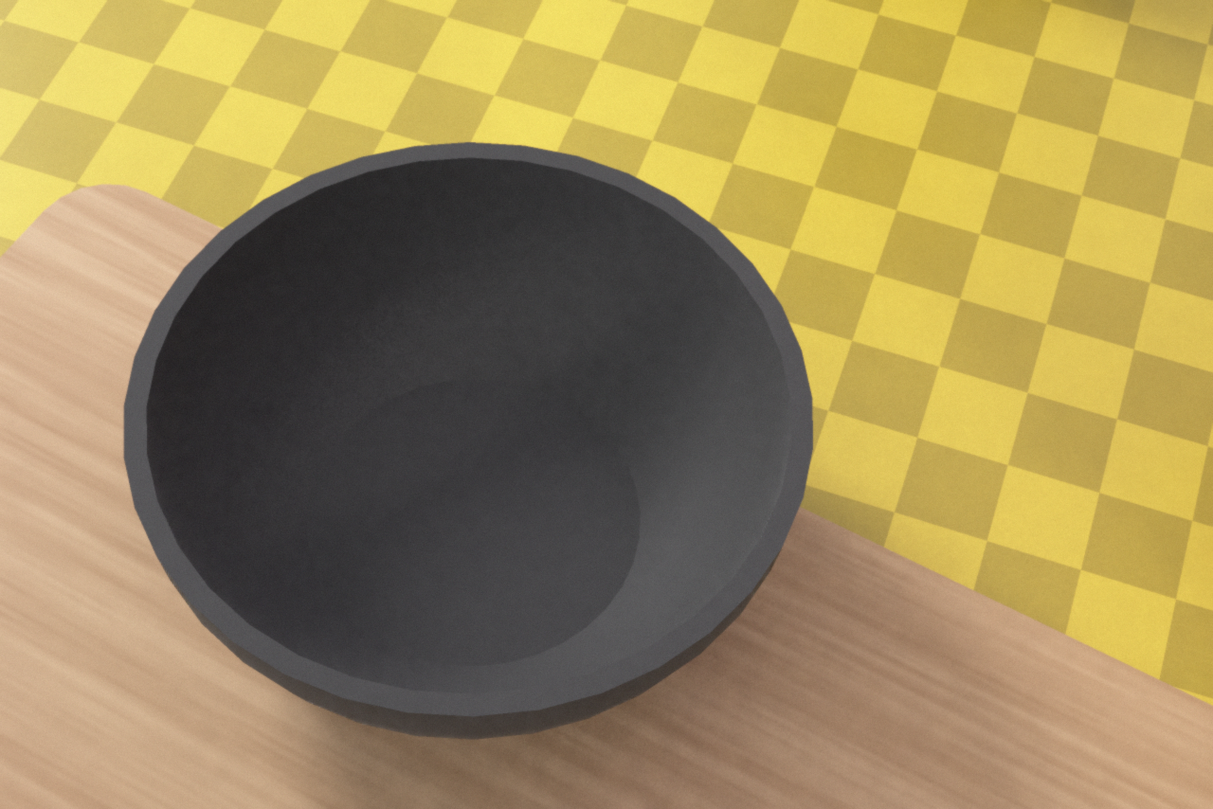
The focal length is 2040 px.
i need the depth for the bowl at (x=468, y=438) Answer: 30.4 cm
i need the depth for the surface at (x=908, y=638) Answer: 29.3 cm
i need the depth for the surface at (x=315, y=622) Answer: 28.3 cm
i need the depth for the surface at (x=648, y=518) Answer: 29.7 cm
